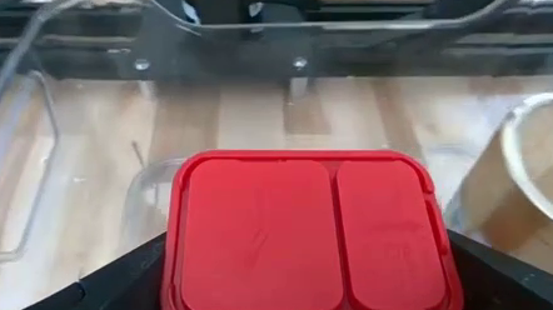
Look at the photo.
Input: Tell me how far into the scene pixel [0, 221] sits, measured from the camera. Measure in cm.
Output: 22.3 centimetres
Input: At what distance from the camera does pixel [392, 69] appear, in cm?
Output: 30.2 centimetres
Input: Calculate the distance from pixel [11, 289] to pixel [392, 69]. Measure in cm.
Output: 27.5 centimetres
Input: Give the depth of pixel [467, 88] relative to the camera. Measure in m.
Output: 0.303 metres
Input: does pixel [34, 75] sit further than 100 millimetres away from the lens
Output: Yes
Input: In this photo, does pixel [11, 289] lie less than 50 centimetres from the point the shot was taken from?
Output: Yes
